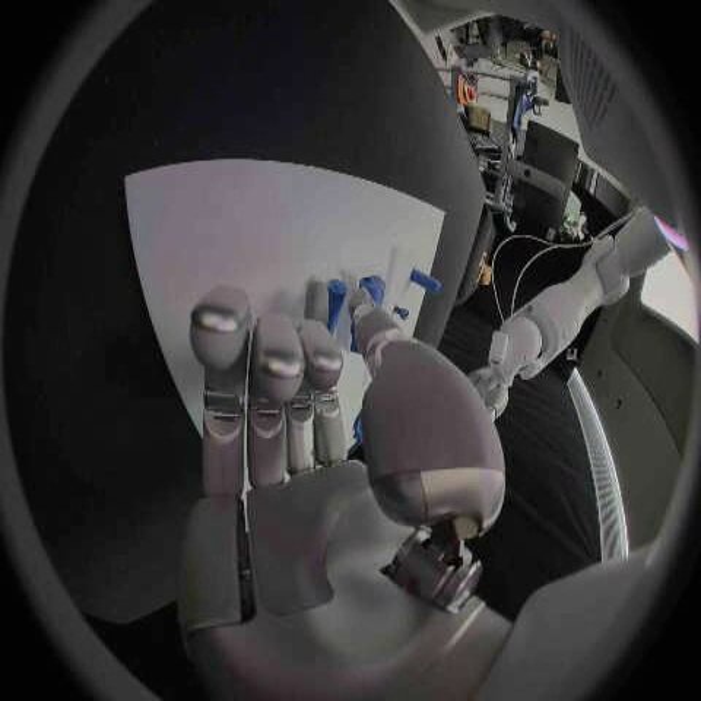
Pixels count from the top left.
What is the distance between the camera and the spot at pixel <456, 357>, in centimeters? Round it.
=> 181cm.
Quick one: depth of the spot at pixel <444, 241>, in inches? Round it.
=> 13in.
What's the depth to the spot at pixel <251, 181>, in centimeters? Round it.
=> 9cm.
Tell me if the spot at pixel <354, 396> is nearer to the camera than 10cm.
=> No.
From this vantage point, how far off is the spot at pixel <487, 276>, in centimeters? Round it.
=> 171cm.
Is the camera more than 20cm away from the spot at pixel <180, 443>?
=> No.
